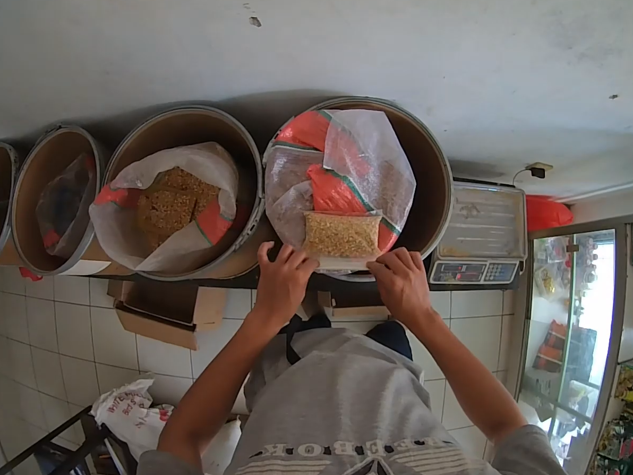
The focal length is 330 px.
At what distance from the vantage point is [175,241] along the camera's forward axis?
0.57 meters

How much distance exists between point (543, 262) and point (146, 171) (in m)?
1.54

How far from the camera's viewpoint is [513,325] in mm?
1340

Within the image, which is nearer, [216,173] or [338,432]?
[338,432]

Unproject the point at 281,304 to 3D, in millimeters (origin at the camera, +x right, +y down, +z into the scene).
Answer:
(-53, 99, 479)

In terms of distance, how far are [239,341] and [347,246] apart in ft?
0.80

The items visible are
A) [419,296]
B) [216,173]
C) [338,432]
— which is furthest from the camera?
[216,173]

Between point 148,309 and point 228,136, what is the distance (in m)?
0.86

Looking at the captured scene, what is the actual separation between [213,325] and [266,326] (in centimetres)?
86.5

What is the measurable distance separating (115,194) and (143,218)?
154 millimetres

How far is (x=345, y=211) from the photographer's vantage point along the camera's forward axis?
1.941 ft

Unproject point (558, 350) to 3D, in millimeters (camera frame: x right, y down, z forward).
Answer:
(1187, 559, 1222)

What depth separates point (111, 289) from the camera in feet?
3.88

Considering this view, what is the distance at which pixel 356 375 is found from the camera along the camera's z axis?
0.38 meters

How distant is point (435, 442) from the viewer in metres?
0.25

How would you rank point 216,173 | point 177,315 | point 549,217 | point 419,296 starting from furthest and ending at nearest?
1. point 549,217
2. point 177,315
3. point 216,173
4. point 419,296

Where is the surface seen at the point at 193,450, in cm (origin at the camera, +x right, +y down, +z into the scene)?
(-16.4, 26.5, 33.0)

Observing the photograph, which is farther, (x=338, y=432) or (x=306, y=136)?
(x=306, y=136)

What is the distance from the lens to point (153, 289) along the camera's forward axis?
1128mm

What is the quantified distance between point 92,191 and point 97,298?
2.966 ft

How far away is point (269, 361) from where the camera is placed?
0.48 metres

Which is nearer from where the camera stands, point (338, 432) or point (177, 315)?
point (338, 432)

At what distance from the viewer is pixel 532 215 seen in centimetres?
132.3
